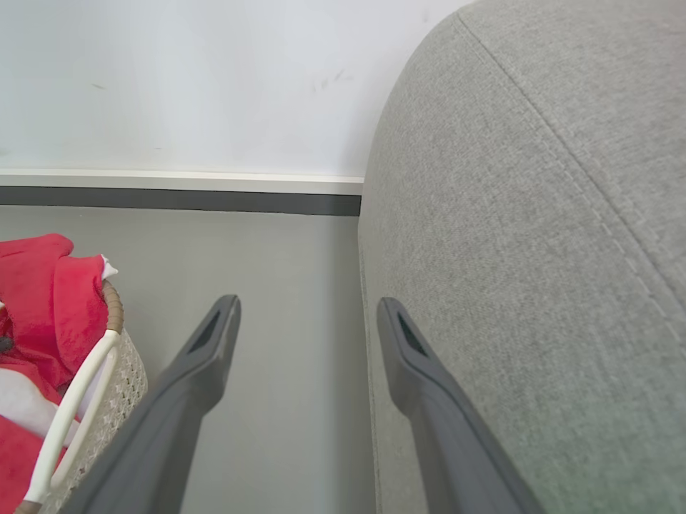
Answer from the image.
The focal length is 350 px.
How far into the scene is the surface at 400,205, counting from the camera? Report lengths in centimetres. Estimated at 21.6 centimetres.
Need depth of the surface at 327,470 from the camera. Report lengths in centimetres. About 33.1 centimetres from the camera.
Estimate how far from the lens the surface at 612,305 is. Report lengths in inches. Close to 3.8 inches.
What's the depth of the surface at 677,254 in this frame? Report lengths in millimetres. Roughly 95 millimetres.
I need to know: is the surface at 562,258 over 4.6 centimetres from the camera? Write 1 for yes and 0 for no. 1
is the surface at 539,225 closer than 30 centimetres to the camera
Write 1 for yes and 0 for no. 1
